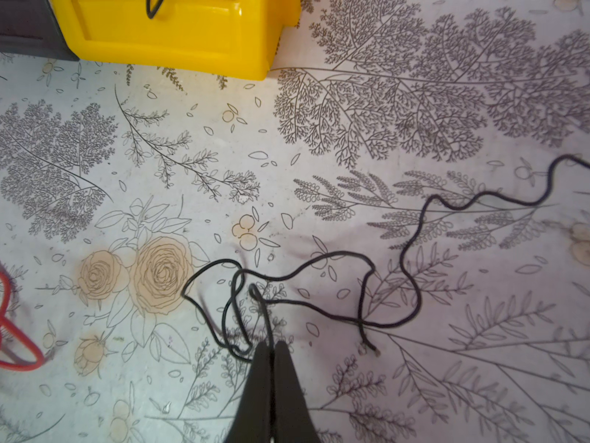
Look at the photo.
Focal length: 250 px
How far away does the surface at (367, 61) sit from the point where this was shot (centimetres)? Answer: 14.0
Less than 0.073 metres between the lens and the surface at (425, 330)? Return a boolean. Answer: false
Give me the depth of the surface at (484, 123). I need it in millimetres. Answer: 127
